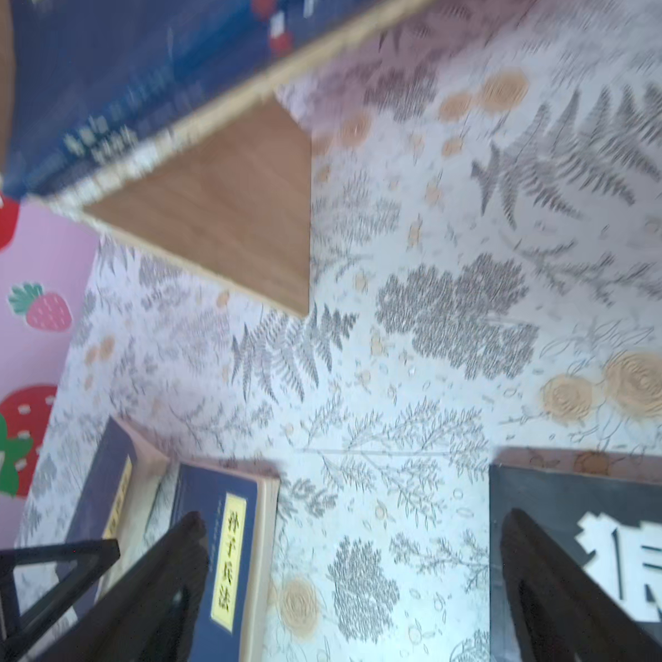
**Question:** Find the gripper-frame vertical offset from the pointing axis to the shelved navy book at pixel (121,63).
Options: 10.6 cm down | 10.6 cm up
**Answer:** 10.6 cm up

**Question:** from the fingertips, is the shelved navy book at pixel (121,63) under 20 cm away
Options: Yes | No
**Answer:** Yes

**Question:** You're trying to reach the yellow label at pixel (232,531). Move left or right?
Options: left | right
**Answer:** left

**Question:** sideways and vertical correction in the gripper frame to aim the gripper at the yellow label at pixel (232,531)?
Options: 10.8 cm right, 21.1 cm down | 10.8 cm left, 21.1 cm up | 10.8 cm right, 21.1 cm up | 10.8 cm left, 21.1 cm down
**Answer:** 10.8 cm left, 21.1 cm down

